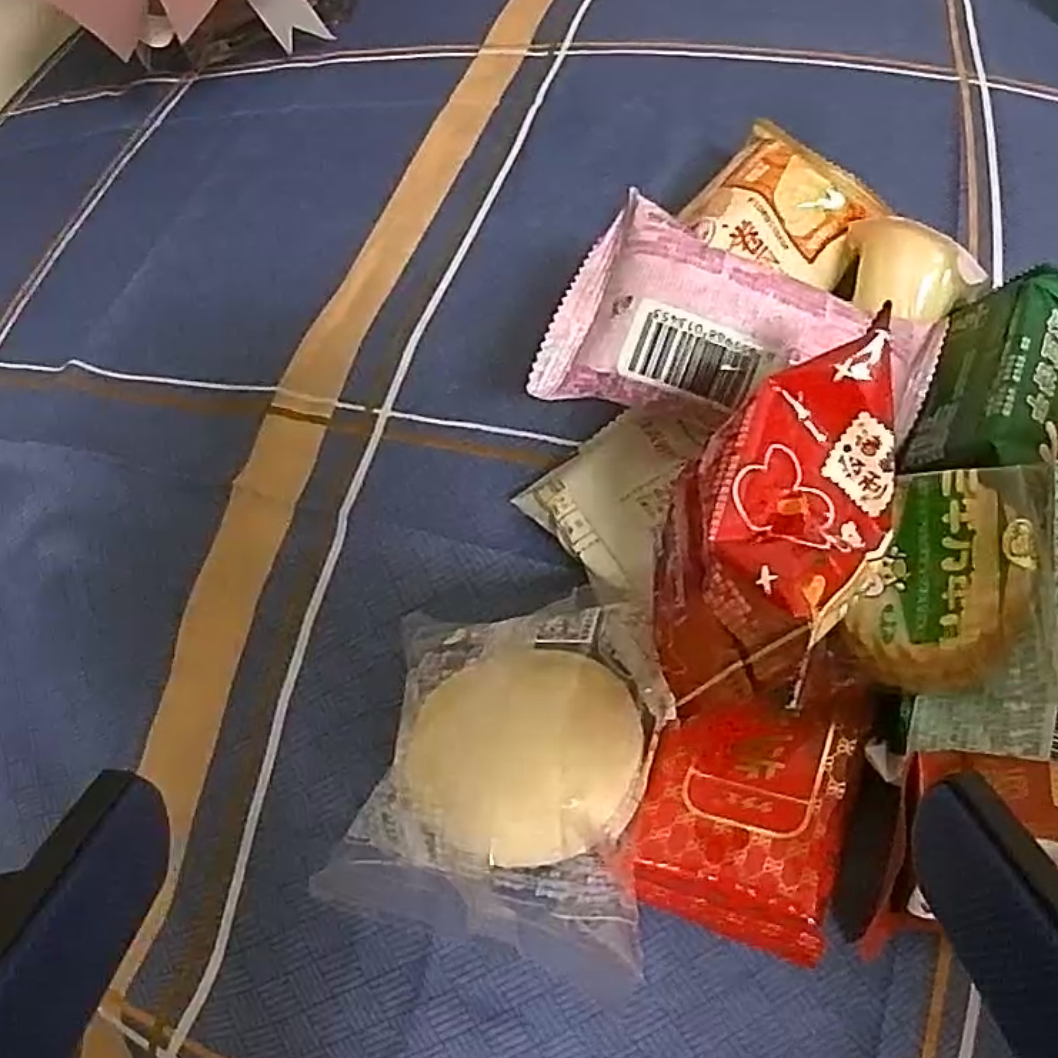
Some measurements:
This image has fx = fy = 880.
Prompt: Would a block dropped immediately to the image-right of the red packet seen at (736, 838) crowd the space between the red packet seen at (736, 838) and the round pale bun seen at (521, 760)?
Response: no

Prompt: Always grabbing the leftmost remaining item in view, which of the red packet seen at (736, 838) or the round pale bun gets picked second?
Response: the red packet

